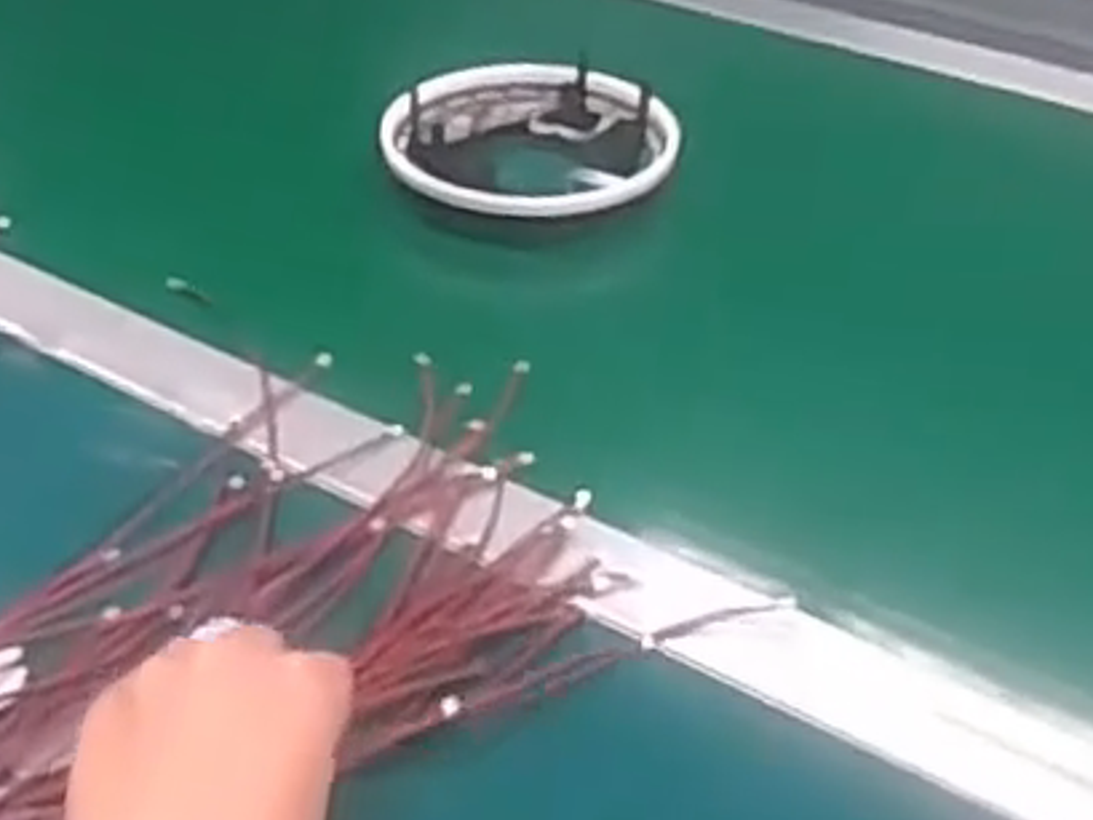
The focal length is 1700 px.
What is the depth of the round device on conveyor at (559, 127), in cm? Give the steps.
Endpoints: (377, 140), (683, 140)
True span ~ 14.3 cm
Span in the image = 683 - 377 = 306 px
Distance from the camera = focal length * true span / span in the image = 1700 * 14.3 / 306 = 79.4 cm
